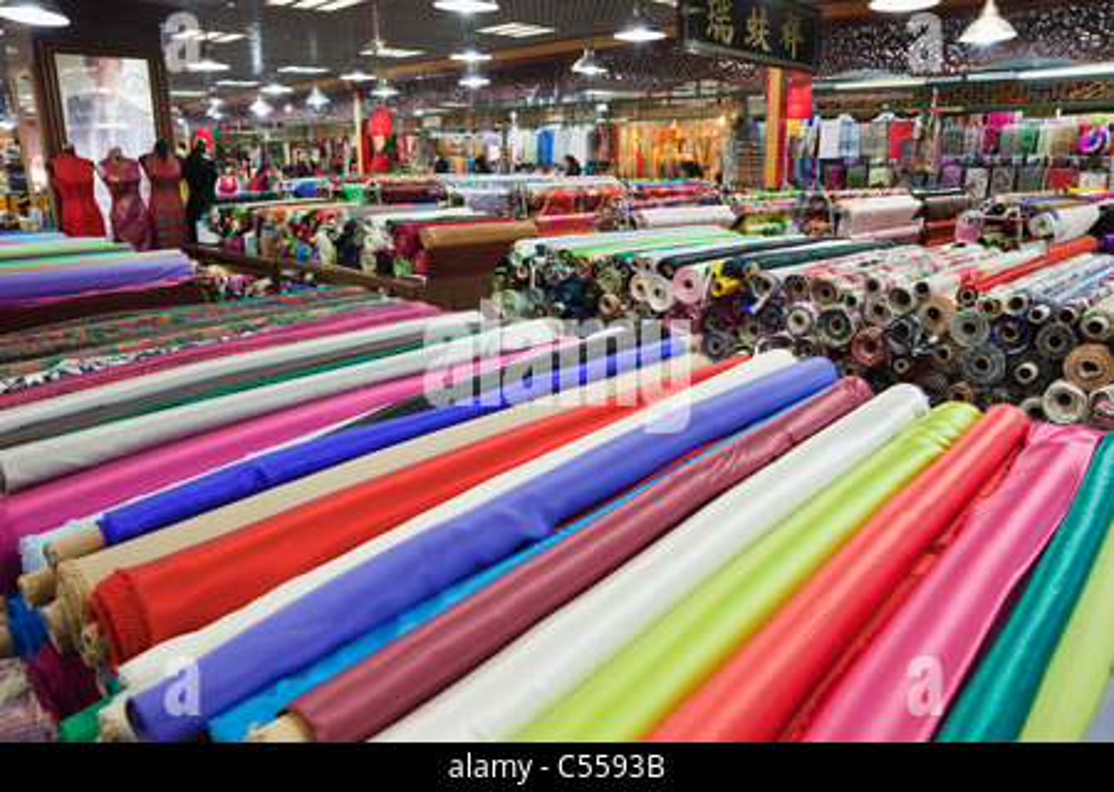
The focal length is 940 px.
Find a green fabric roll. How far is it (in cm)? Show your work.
Location: (738, 595)
Edges: (516, 738), (971, 407)
Apparent span = sqrt((971 - 516)^2 + (738 - 407)^2) = 563 px
Real span: about 69.9 cm
Depth = focal length * real span / apparent span = 940 * 69.9 / 563 = 116.7 cm
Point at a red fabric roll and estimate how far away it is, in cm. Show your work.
Location: (303, 533)
Edges: (100, 627), (738, 360)
Apparent span = sqrt((738 - 100)^2 + (627 - 360)^2) = 692 px
Real span: about 91.6 cm
Depth = focal length * real span / apparent span = 940 * 91.6 / 692 = 124.4 cm
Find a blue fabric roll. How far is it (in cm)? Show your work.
Location: (454, 553)
Edges: (132, 726), (825, 360)
Apparent span = sqrt((825 - 132)^2 + (726 - 360)^2) = 784 px
Real span: about 106.3 cm
Depth = focal length * real span / apparent span = 940 * 106.3 / 784 = 127.5 cm
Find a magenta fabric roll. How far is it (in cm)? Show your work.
Location: (956, 600)
Edges: (850, 741), (1085, 429)
Apparent span = sqrt((1085 - 850)^2 + (741 - 429)^2) = 391 px
Real span: about 48.2 cm
Depth = focal length * real span / apparent span = 940 * 48.2 / 391 = 115.9 cm
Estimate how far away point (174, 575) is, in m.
1.167
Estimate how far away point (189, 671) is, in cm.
106.3
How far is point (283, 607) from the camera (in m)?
1.158
